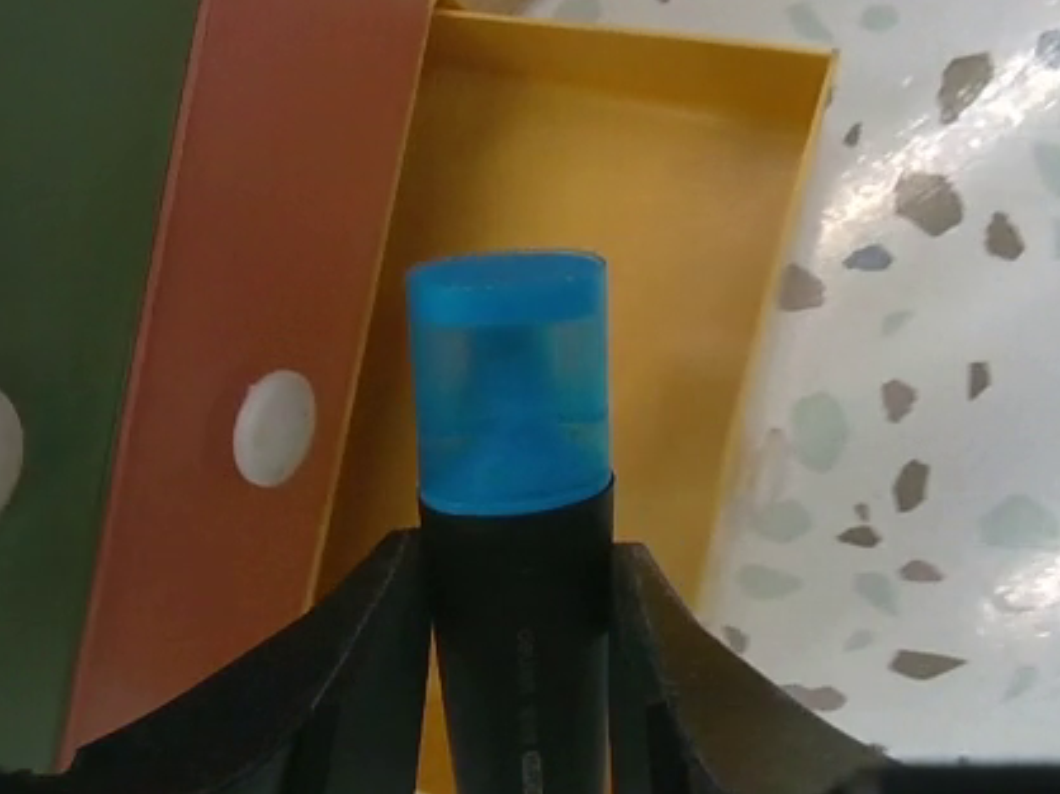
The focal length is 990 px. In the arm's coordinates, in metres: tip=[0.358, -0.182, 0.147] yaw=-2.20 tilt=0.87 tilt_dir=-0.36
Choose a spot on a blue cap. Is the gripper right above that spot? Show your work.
Blue cap: pixel (510, 386)
Spot straight below the gripper: (519, 554)
Gap right in the image ≈ 0.007 m
Gap up in the image ≈ 0.026 m
Image right, in the arm's axes = (cos(yaw), sin(yaw)) = (cos(-2.20), sin(-2.20)) = (-0.589, -0.808)
Image up, in the arm's axes = (-sin(yaw), cos(yaw)) = (0.808, -0.589)
Move = gap right * image right + gap up * image up = 0.007 * (-0.589, -0.808) + 0.026 * (0.808, -0.589) = (0.017, -0.021) m
Goal = tip + move = (0.358, -0.182) + (0.017, -0.021) = (0.375, -0.203) m
Distance to move = sqrt(0.017^2 + (-0.021)^2) = 0.027 m
Lined up (within 0.02 m)? 0.027 >= 0.02, so no
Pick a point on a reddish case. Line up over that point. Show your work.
Reddish case: pixel (244, 282)
Spot straight below the gripper: (519, 554)
Gap right in the image ≈ -0.051 m
Gap up in the image ≈ 0.042 m
Image right, in the arm's axes = (cos(yaw), sin(yaw)) = (cos(-2.20), sin(-2.20)) = (-0.589, -0.808)
Image up, in the arm's axes = (-sin(yaw), cos(yaw)) = (0.808, -0.589)
Move = gap right * image right + gap up * image up = -0.051 * (-0.589, -0.808) + 0.042 * (0.808, -0.589) = (0.064, 0.016) m
Goal = tip + move = (0.358, -0.182) + (0.064, 0.016) = (0.422, -0.166) m
Distance to move = sqrt(0.064^2 + 0.016^2) = 0.066 m
Lined up already (within 0.02 m)? 0.066 >= 0.02, so no
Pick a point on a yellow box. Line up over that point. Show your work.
Yellow box: pixel (612, 204)
Spot straight below the gripper: (519, 554)
Gap right in the image ≈ -0.019 m (measured in the arm's xy plane; from this camera angle, the point appears right of the landing spot)
Gap up in the image ≈ 0.075 m
Image right, in the arm's axes = (cos(yaw), sin(yaw)) = (cos(-2.20), sin(-2.20)) = (-0.589, -0.808)
Image up, in the arm's axes = (-sin(yaw), cos(yaw)) = (0.808, -0.589)
Move = gap right * image right + gap up * image up = -0.019 * (-0.589, -0.808) + 0.075 * (0.808, -0.589) = (0.072, -0.029) m
Goal = tip + move = (0.358, -0.182) + (0.072, -0.029) = (0.430, -0.211) m
Distance to move = sqrt(0.072^2 + (-0.029)^2) = 0.078 m
Lined up already (within 0.02 m)? 0.078 >= 0.02, so no
